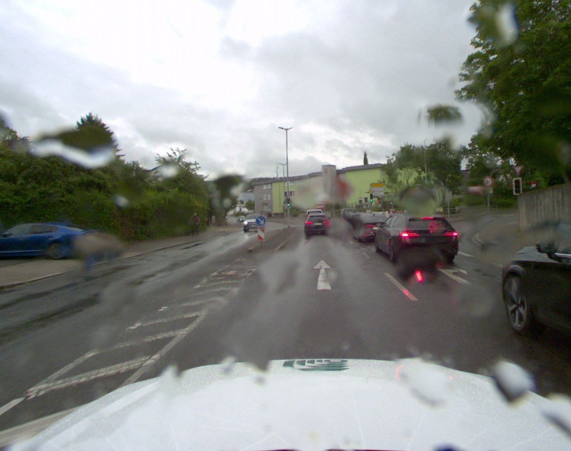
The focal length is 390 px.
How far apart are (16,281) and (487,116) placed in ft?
72.7

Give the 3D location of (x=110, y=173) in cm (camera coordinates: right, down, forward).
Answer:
(-899, -273, 2107)

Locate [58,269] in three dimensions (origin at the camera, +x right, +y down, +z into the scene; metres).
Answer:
(-7.12, 1.35, 13.05)

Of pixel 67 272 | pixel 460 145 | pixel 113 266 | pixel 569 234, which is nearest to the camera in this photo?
pixel 569 234

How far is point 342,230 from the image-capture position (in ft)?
98.1

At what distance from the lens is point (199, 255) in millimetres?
15360

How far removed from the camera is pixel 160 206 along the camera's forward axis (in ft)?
86.9

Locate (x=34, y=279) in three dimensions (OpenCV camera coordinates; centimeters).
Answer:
(-676, 140, 1125)

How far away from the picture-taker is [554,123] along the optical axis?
1378cm

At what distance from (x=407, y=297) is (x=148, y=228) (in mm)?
18383

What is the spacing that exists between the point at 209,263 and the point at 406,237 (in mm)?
6179

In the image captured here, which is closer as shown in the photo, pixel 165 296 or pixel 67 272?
pixel 165 296

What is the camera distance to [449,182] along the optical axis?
63488 mm

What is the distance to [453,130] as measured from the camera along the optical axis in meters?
65.8

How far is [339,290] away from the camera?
7.60 meters

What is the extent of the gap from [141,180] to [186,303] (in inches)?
1371

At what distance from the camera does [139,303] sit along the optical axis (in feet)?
23.4

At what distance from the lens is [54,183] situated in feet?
58.9

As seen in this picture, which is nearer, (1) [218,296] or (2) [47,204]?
(1) [218,296]

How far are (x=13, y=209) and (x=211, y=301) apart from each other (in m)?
14.5

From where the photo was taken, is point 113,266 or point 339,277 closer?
point 339,277

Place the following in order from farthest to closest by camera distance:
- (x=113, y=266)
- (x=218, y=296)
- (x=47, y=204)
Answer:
(x=47, y=204) → (x=113, y=266) → (x=218, y=296)

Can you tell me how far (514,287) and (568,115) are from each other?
14.6 m
